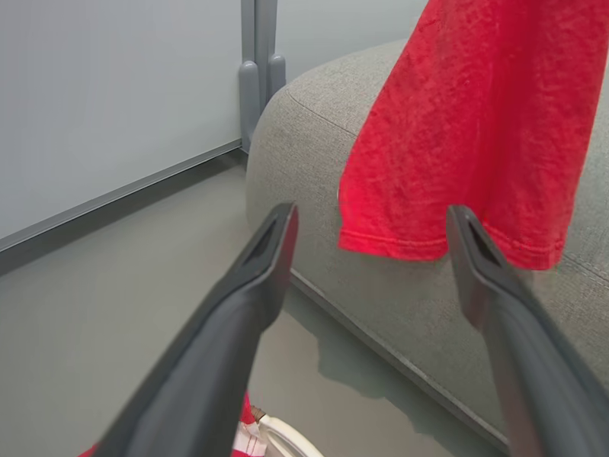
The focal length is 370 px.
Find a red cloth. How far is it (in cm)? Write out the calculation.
Pixel: (473, 136)
Edge pixels: (398, 61), (593, 118)
Size in pixels = √((593 - 398)² + (118 - 61)²) = 203 px
Real size ≈ 14.5 cm
Distance from the camera = focal length × real size / size in pixels = 370 × 14.5 / 203 = 26.4 cm
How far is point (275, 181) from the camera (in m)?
0.426
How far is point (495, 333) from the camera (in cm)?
7.6
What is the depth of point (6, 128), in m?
0.424
